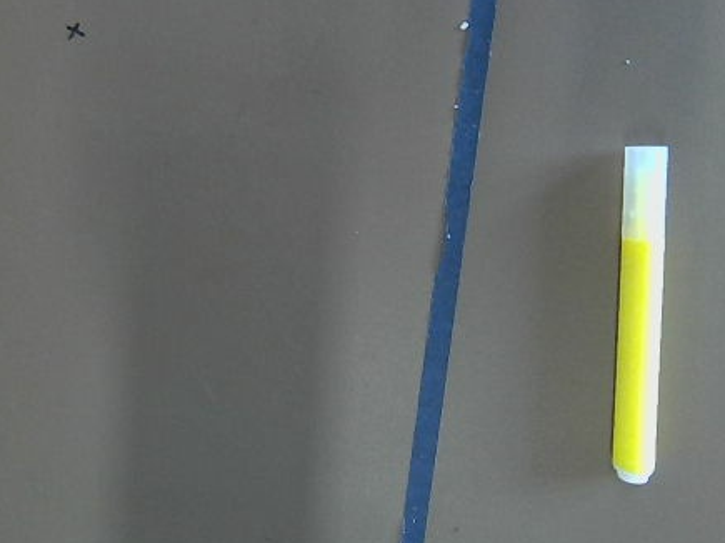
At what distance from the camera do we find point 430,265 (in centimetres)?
31.3

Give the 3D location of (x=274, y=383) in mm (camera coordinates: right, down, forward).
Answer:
(-37, 47, 326)

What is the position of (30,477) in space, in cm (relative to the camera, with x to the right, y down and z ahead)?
(-14.7, 9.1, 34.2)

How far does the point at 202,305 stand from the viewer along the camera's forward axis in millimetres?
323

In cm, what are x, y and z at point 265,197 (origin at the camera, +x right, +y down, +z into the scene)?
(-4.0, -3.0, 31.4)

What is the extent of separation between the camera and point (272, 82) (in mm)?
306

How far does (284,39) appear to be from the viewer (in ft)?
0.992

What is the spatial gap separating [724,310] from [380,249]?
13.5 cm

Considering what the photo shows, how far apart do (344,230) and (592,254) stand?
0.098 m

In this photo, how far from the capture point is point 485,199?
1.005ft

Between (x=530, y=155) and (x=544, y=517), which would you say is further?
(x=544, y=517)

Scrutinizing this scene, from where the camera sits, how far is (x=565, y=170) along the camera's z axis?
30.2 centimetres

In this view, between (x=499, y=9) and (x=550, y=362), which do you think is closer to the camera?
(x=499, y=9)

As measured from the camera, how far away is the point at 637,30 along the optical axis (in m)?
0.291

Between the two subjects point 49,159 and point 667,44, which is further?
point 49,159

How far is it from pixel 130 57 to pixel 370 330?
14.9 centimetres

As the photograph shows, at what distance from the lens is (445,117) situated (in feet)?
0.992

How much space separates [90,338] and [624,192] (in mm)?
227

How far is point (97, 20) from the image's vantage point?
307 millimetres

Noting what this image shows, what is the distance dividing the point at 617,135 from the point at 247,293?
16.0 centimetres

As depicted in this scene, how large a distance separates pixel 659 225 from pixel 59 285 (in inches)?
9.66
